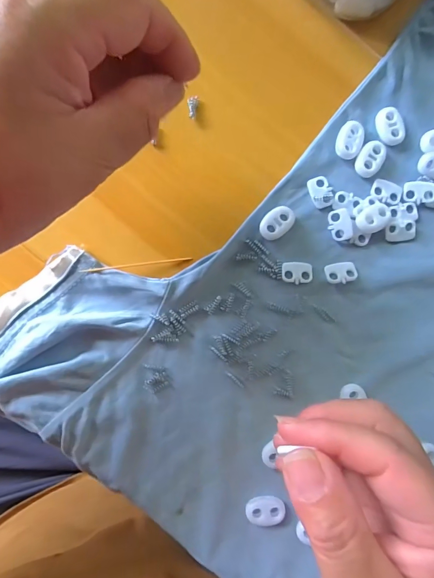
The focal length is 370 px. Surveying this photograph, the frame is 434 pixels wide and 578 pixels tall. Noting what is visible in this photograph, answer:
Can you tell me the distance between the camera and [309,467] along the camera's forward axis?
0.448ft

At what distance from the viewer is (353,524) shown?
0.432ft

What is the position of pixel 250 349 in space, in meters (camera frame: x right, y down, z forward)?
(0.020, 0.036, 0.219)

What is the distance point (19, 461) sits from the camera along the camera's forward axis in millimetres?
311

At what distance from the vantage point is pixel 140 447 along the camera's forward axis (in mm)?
216

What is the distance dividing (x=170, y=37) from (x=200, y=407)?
182 mm

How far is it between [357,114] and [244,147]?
0.233 feet

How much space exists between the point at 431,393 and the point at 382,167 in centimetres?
14.0

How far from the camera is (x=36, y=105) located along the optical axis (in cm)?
11.3

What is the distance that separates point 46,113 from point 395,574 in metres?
0.194

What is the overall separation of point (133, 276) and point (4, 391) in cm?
9.6

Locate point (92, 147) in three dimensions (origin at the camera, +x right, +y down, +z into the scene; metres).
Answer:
(-0.043, -0.050, 0.131)

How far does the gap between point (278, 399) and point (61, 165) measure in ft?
0.551

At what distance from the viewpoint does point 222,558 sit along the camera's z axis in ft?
0.705

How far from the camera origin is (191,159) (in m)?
0.224

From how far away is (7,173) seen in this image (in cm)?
11.5

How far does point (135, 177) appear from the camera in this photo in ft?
0.723

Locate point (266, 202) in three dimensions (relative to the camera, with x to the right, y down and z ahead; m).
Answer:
(0.029, -0.051, 0.222)
